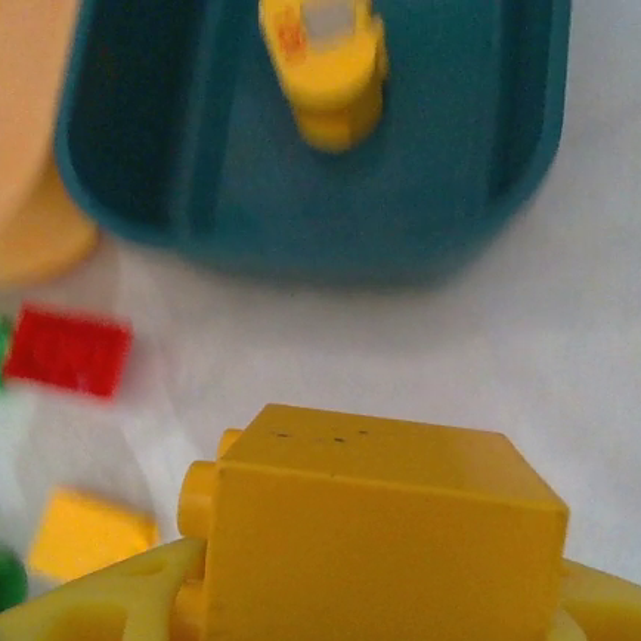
How much is the width of the red sloped plastic brick near column 73, row 353? Around 1.2 inches.
Estimate the true distance between the yellow brick near column 86, row 535 and the red sloped plastic brick near column 73, row 353. Around 2.7 inches.
Camera-to-red sloped plastic brick near column 73, row 353 range? Around 8.8 inches.
What's the camera's distance to the yellow brick near column 86, row 535? Around 8.4 inches.
